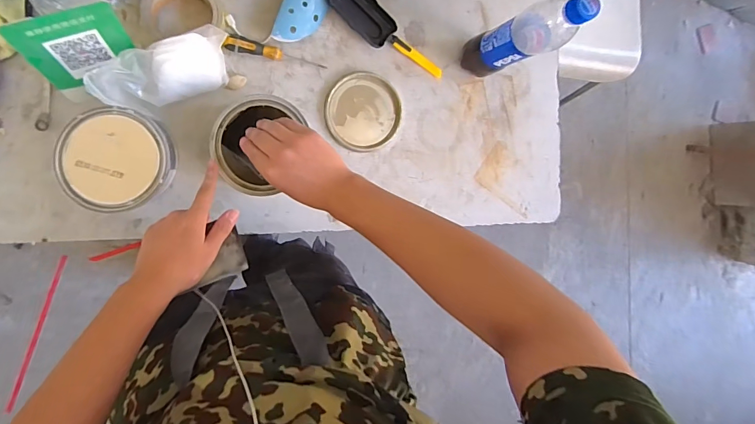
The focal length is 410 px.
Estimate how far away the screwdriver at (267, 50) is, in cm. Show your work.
Opposite edges: (221, 44), (326, 67)
Physical span across the line of sight ≈ 15.8 cm
Apparent span = √((326 − 221)² + (67 − 44)²) = 107 px
Distance from the camera = focal length × physical span / apparent span = 410 × 15.8 / 107 = 60.5 cm
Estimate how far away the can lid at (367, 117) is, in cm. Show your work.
Opposite edges: (362, 71), (362, 152)
Physical span across the line of sight ≈ 12.6 cm
Apparent span = 152 − 71 = 81 px
Distance from the camera = focal length × physical span / apparent span = 410 × 12.6 / 81 = 63.8 cm
